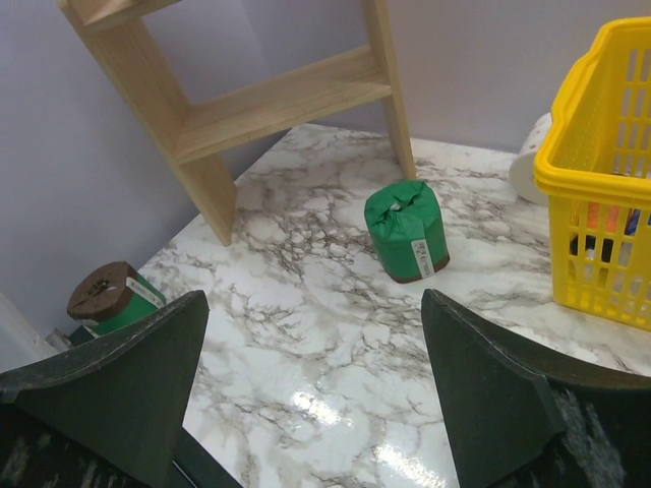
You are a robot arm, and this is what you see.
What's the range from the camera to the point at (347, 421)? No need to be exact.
20 in

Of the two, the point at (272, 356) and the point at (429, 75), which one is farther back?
The point at (429, 75)

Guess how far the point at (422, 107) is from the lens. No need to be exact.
32 in

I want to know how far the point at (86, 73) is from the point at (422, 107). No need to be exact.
25 in

